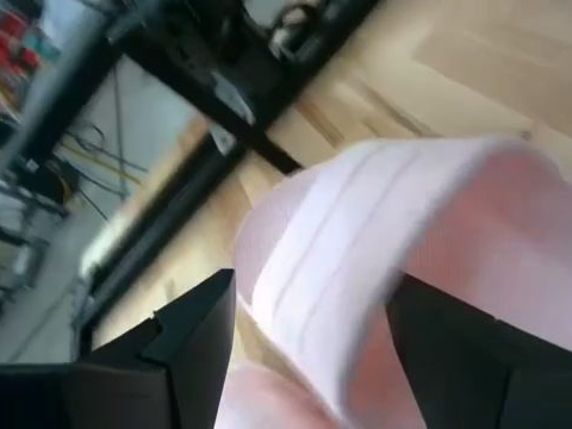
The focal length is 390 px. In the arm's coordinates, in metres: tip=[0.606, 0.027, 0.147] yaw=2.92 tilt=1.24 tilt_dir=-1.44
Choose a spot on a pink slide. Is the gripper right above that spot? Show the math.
Pink slide: at (560, 252)
Going straight down, the gripper lands at: (337, 299)
Gap right in the picture ≈ 0.053 m
Gap up in the picture ≈ 0.034 m
Picture right, in the arm's axes = (cos(yaw), sin(yaw)) = (cos(2.92), sin(2.92)) = (-0.976, 0.220)
Picture up, in the arm's axes = (-sin(yaw), cos(yaw)) = (-0.220, -0.976)
Move = gap right × picture right + gap up × picture up = 0.053 × (-0.976, 0.220) + 0.034 × (-0.220, -0.976) = (-0.059, -0.022) m
New position = tip + move = (0.606, 0.027) + (-0.059, -0.022) = (0.547, 0.005) m
Distance to move = √((-0.059)² + (-0.022)²) = 0.063 m
Lined up (within 0.02 m)? 0.063 ≥ 0.02, so no
